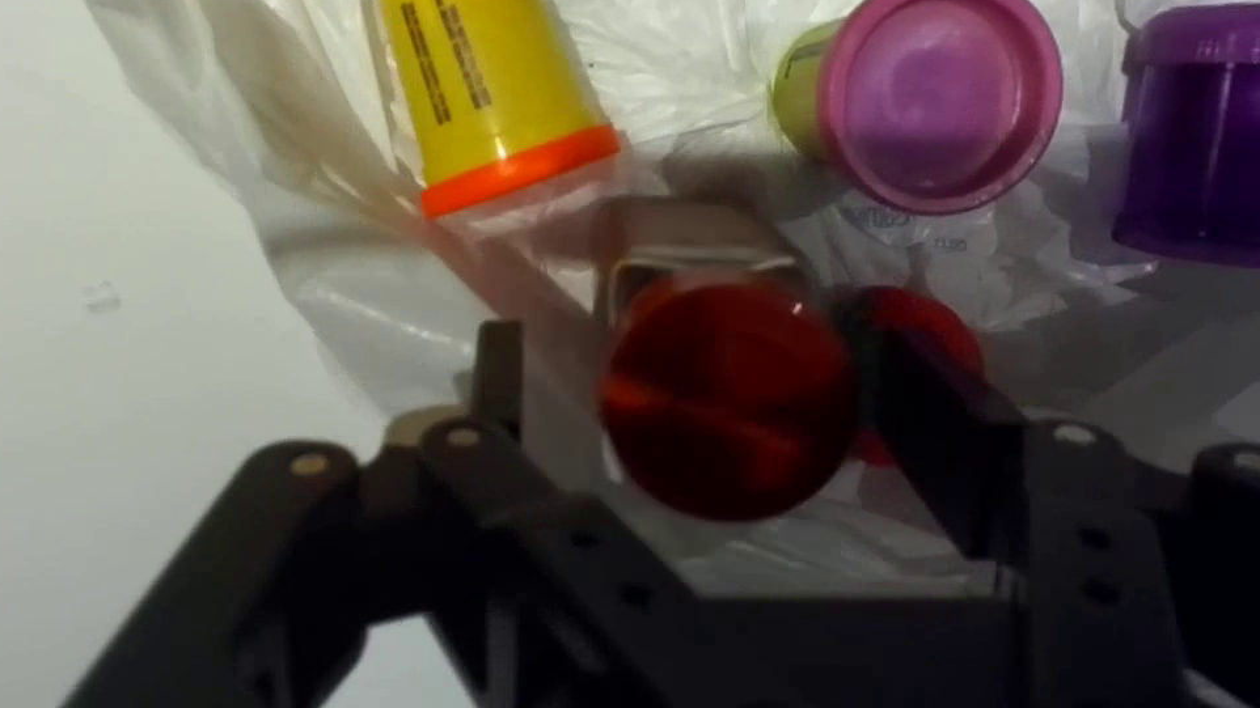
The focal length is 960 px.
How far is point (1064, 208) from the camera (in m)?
0.25
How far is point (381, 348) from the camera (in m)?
0.20
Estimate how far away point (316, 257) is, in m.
0.19
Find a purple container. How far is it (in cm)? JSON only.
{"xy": [1244, 71], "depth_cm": 21.6}
